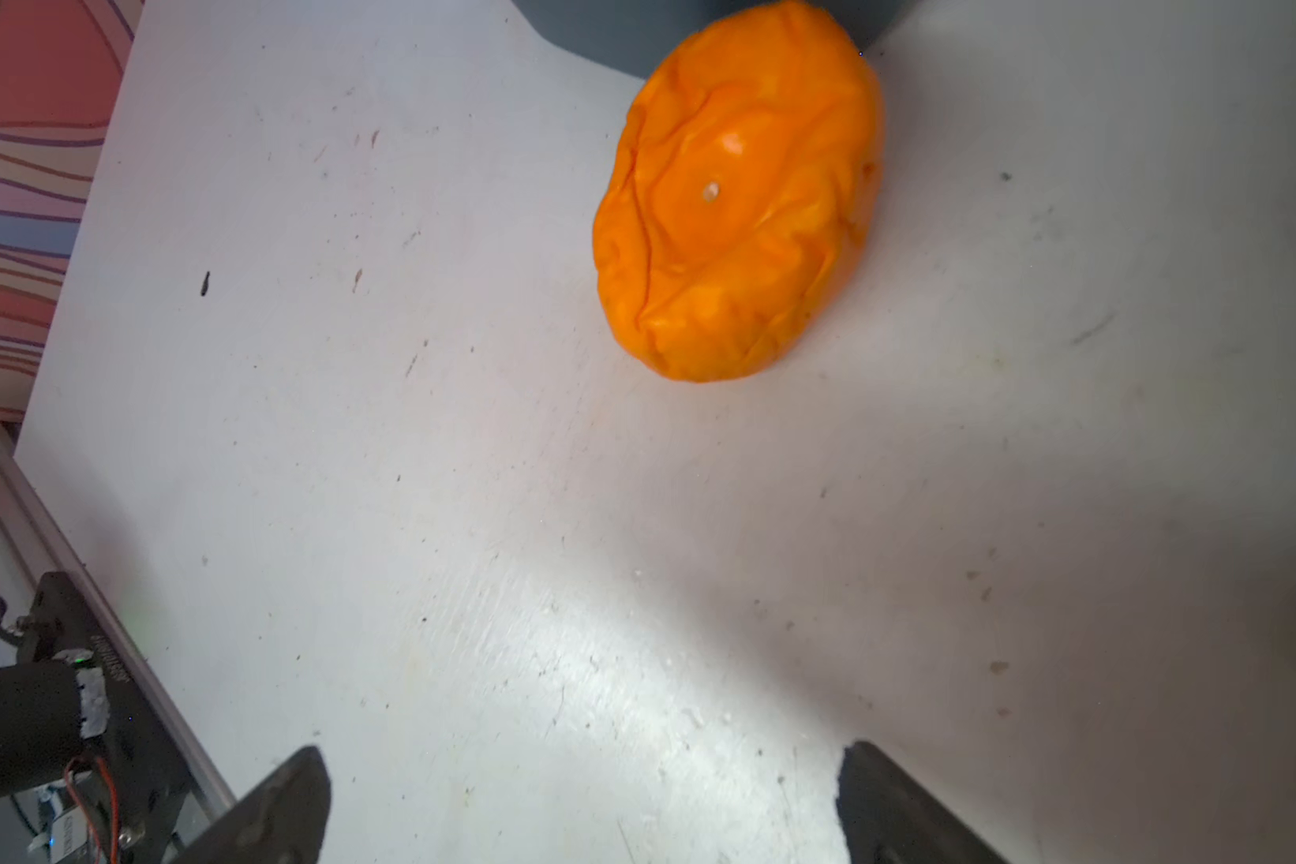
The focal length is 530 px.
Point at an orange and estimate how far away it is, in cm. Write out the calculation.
Position in the image: (733, 215)
Edge pixels: (616, 152), (867, 230)
Size in the image = √((867 - 616)² + (230 - 152)²) = 263 px
Actual size ≈ 6.3 cm
Depth = focal length × actual size / size in the image = 530 × 6.3 / 263 = 12.7 cm
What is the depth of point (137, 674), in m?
0.303
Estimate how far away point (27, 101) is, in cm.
40.4
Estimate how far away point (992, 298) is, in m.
0.135
